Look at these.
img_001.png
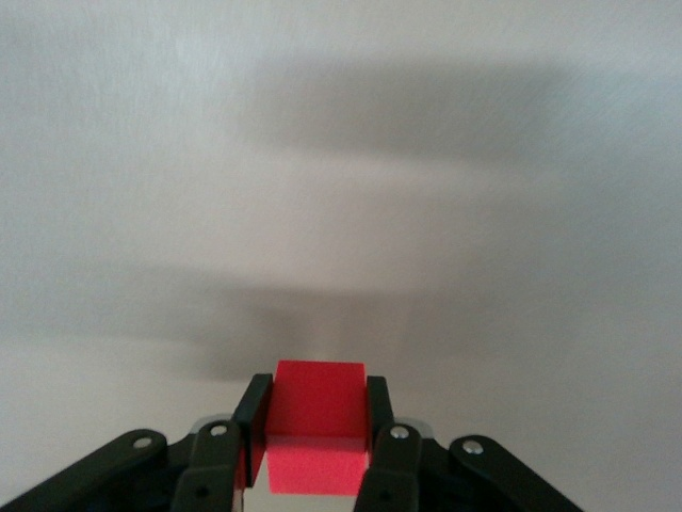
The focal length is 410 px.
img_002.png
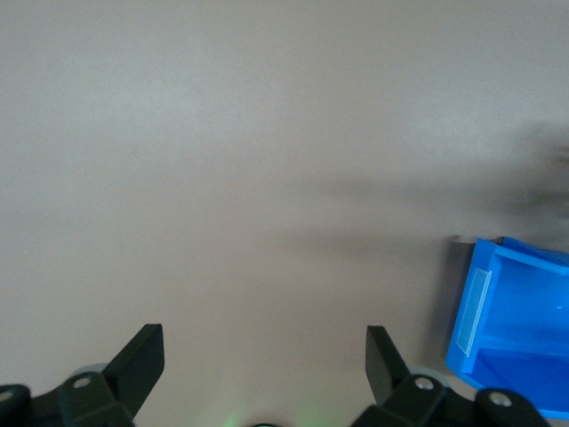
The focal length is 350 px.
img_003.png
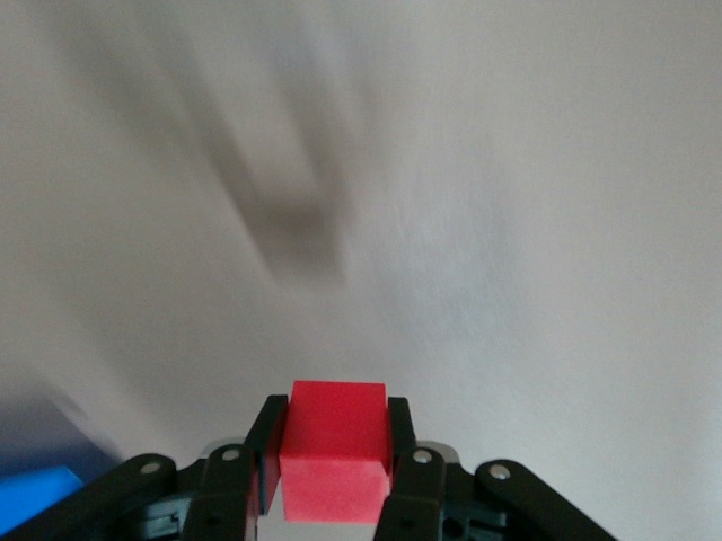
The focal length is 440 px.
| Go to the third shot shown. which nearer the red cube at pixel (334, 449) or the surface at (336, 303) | The red cube at pixel (334, 449) |
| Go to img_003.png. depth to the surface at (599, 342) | 242 mm |
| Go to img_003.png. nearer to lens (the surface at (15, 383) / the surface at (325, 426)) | The surface at (325, 426) |
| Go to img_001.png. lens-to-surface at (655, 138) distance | 168 mm |
